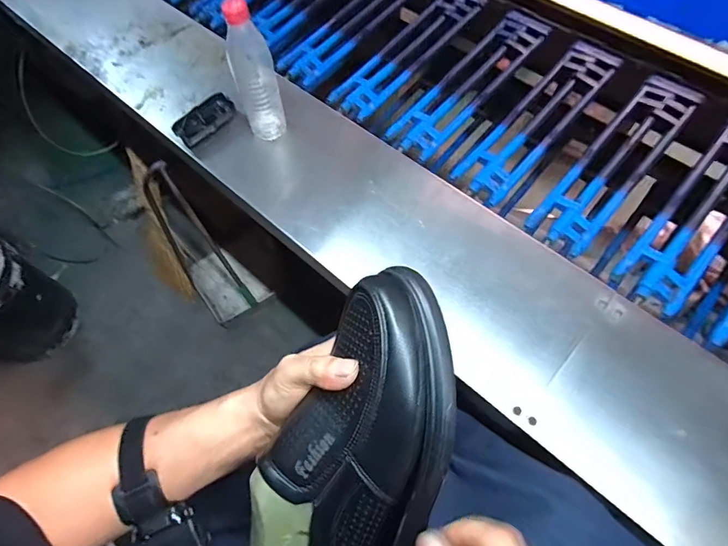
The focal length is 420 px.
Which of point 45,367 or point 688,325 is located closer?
point 688,325

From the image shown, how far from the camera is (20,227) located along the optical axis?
1.449m

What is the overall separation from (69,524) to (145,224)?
4.420ft

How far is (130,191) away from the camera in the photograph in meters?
1.574

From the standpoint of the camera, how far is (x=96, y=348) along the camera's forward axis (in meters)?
1.491

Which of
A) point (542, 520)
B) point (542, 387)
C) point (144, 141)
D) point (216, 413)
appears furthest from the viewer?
point (144, 141)

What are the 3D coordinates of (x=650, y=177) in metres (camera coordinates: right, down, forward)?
(0.599, -0.201, 0.958)

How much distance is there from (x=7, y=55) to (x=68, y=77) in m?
0.154

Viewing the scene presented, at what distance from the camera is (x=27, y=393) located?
4.679ft

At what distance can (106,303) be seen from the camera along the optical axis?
4.855 feet

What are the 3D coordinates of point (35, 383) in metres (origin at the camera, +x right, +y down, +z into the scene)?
(-1.202, 0.405, 1.438)

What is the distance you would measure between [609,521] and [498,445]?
0.413 feet

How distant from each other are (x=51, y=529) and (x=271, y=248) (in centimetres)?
109.2

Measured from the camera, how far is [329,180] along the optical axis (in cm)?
89.9

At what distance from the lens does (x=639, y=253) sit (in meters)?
0.675

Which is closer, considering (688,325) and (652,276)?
(652,276)

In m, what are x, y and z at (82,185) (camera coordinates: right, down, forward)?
(-1.077, -0.335, 1.516)

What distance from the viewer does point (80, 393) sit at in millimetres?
1478

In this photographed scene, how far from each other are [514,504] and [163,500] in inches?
14.45

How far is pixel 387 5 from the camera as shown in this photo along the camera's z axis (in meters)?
0.903

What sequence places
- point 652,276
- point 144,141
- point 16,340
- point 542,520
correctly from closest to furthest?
point 542,520 → point 652,276 → point 144,141 → point 16,340

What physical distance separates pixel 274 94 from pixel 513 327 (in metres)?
0.498

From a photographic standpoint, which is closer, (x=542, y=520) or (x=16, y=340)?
(x=542, y=520)
